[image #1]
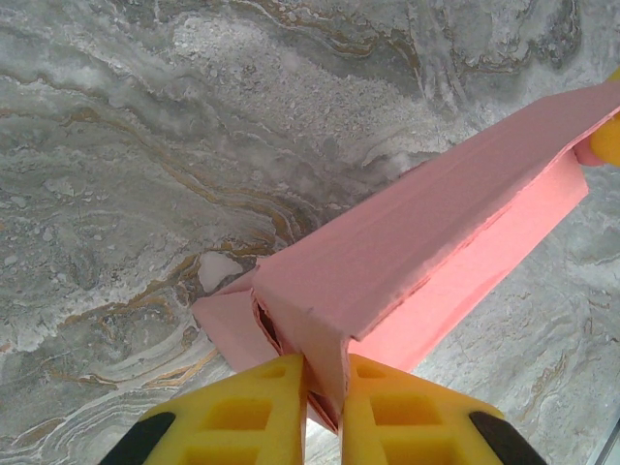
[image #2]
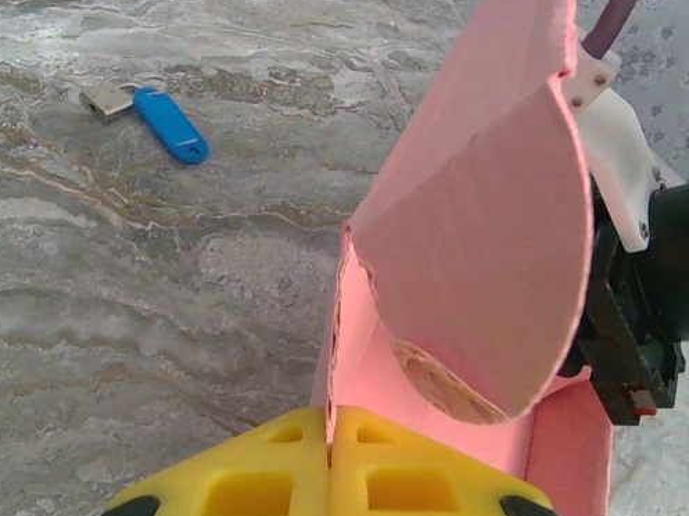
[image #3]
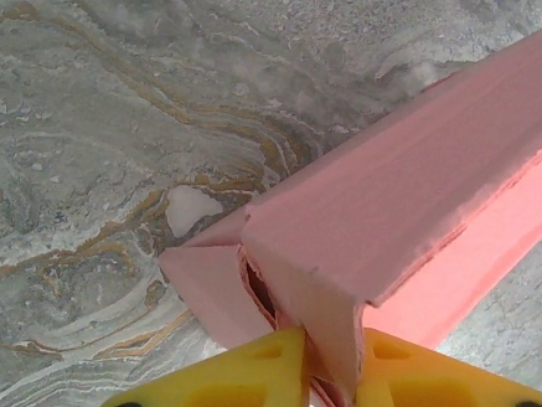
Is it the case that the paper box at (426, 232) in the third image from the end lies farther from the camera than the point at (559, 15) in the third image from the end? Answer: No.
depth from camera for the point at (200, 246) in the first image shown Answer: The camera is 186mm from the point at (200, 246) in the first image shown.
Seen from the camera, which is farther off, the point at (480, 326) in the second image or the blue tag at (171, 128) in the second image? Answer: The blue tag at (171, 128) in the second image, I'd say.
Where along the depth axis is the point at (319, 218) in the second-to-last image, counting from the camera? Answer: That's 287mm.
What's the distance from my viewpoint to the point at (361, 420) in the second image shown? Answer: The camera is 85mm from the point at (361, 420) in the second image shown.
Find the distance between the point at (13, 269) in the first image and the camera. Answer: Close to 151mm.
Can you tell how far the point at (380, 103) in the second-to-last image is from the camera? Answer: 382mm from the camera.
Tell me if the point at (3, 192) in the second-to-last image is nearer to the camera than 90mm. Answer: No.
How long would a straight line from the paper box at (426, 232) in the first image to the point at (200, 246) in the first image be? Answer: Roughly 132mm.
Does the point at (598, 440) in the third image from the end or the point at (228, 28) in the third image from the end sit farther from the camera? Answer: The point at (598, 440) in the third image from the end.
